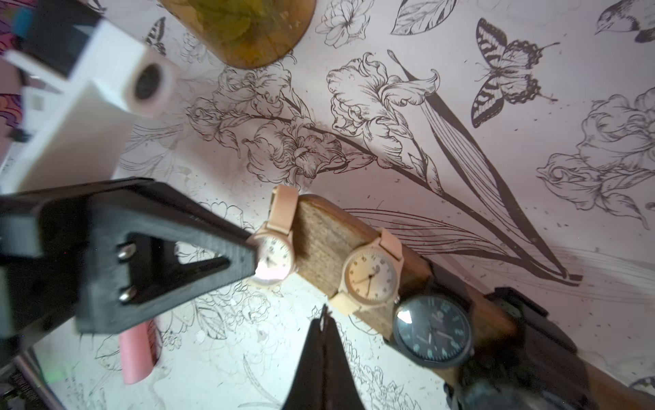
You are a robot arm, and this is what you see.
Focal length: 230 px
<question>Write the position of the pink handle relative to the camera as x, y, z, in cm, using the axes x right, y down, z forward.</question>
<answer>(-19.8, 13.6, 24.2)</answer>
